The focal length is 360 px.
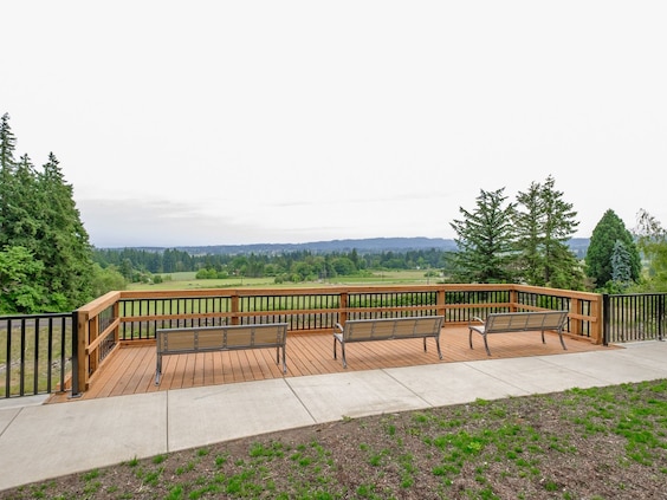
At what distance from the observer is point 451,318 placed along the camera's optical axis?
856 centimetres

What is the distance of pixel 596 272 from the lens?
3853 cm

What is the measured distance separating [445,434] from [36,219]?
32823 millimetres

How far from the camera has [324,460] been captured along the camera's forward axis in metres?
2.73

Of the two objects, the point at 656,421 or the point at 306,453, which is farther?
the point at 656,421

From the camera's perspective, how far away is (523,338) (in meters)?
7.30

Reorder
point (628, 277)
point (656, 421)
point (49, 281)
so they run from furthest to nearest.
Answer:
point (628, 277), point (49, 281), point (656, 421)

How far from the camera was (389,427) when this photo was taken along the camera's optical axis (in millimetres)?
3279

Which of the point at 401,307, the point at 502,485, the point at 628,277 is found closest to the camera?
the point at 502,485

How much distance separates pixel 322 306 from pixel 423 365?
265cm

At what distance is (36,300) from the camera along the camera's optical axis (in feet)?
84.0

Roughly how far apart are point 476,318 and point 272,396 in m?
5.67

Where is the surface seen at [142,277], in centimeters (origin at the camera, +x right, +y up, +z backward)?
(-2005, -288, -3725)

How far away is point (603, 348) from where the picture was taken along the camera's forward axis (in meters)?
6.53

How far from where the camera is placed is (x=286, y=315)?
7.03 meters

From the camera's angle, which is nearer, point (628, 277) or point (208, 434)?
point (208, 434)

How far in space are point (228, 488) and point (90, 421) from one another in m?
1.91

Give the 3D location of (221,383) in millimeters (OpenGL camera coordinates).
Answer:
(-1393, -1666, -4451)

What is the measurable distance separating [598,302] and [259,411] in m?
6.42

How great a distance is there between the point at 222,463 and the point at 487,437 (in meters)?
2.17

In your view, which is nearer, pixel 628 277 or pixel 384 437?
pixel 384 437

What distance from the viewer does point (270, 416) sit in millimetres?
3521

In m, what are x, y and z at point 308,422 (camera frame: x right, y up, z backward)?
(-0.24, -1.63, -3.41)
